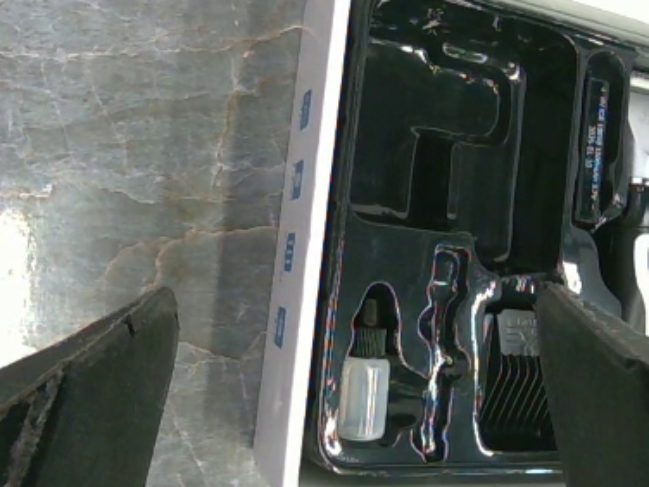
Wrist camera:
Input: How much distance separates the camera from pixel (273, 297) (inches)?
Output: It's roughly 11.4 in from the lens.
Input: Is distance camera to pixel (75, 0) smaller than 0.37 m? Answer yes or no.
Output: Yes
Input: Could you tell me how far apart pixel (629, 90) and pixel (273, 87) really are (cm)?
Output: 16.2 cm or so.
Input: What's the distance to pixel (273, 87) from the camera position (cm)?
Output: The camera is 30.3 cm from pixel (273, 87).
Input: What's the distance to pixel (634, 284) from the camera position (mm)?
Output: It's 301 mm away.
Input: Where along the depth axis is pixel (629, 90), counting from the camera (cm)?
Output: Around 29.8 cm.
